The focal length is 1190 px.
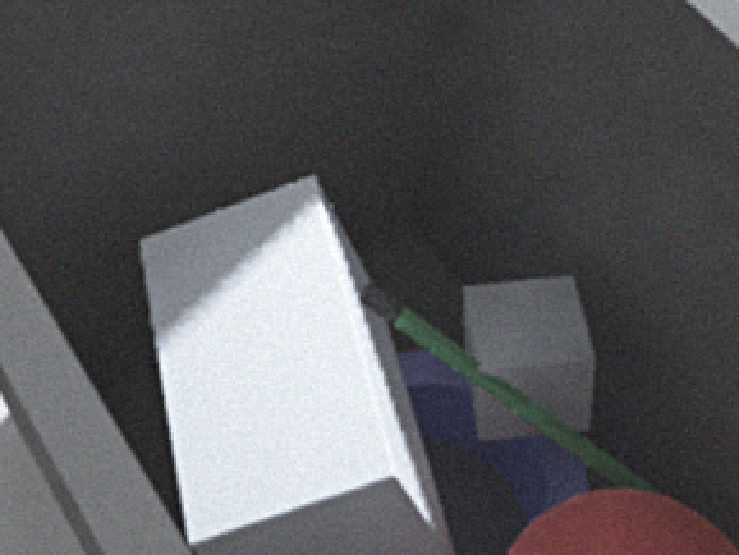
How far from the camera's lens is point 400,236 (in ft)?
1.710

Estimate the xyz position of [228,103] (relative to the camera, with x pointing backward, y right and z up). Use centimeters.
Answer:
(-38.5, -4.6, 5.6)

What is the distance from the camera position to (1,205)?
35.9 centimetres

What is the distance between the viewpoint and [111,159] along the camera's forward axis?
0.372 m

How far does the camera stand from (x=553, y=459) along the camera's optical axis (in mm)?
415

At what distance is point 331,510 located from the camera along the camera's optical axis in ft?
1.040

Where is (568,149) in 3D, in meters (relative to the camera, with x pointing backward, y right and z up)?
(-0.381, 0.063, 0.041)

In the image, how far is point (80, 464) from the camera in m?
0.227

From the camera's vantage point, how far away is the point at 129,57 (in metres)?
0.343

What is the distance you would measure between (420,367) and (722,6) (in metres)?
0.181

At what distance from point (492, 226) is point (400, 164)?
4.8 cm

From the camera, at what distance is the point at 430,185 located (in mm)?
487
